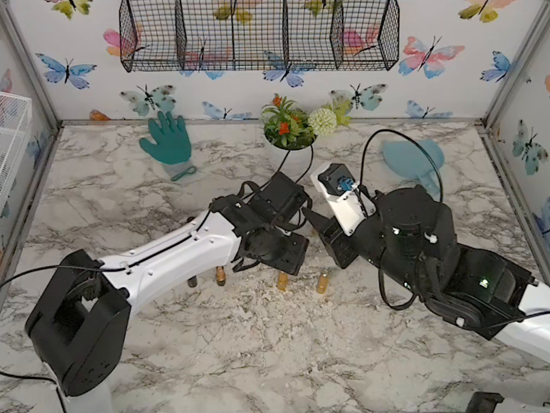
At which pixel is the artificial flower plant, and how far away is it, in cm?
(286, 125), 100.1 cm
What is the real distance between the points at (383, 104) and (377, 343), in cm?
63.1
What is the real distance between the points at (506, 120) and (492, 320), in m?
0.910
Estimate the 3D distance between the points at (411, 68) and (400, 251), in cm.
77.2
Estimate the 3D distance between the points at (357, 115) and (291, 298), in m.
0.575
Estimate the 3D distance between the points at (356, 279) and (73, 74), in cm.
83.6
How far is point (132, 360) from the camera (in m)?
0.851
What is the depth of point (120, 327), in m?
0.462
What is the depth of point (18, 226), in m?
1.093
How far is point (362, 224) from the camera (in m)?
0.581
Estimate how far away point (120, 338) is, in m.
0.475
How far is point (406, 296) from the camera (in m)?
0.925
